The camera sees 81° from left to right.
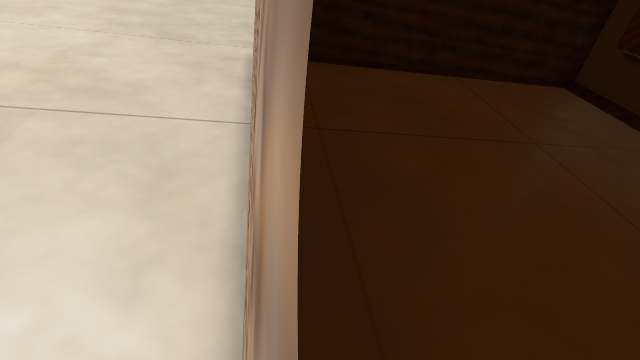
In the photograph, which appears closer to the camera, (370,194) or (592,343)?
(592,343)

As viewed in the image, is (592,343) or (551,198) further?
(551,198)

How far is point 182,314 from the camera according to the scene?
408 mm

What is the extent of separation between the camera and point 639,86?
115.1 cm

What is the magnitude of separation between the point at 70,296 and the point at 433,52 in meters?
1.230

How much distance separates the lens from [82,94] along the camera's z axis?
2.614 feet

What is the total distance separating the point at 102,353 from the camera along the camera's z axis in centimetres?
36.2

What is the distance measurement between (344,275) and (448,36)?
1055 millimetres

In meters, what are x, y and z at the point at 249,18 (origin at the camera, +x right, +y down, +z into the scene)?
(-0.298, -0.682, 1.581)

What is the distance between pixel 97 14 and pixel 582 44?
67.43 inches

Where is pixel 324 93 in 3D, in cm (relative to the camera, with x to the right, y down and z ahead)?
(1.2, -23.2, 100.3)

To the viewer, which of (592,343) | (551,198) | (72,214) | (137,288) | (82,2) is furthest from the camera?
(82,2)

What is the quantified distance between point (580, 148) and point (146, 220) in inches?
39.65

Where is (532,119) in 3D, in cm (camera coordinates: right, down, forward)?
(60.8, -17.3, 107.2)

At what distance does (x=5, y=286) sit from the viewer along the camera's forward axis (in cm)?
40.5

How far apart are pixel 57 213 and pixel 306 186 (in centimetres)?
35.9

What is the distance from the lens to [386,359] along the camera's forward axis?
0.400 metres

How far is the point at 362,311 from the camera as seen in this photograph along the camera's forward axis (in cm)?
44.6

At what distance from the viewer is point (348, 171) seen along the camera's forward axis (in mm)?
698

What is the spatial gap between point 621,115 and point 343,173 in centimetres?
106.5

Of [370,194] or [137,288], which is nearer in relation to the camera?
[137,288]

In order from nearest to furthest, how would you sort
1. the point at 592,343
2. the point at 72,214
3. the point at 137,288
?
the point at 137,288, the point at 592,343, the point at 72,214

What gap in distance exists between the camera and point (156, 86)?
88.4 centimetres
